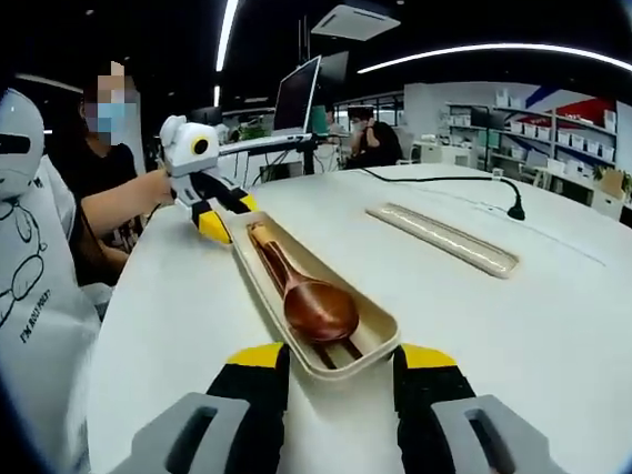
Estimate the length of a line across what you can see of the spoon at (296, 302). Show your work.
True size: about 2.8 cm
Edge pixels: (285, 317), (316, 279)
Size in the image = sqrt((316 - 285)^2 + (317 - 279)^2) = 49 px
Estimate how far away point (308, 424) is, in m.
0.088
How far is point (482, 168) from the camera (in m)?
3.565
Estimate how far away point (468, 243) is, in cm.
25.9
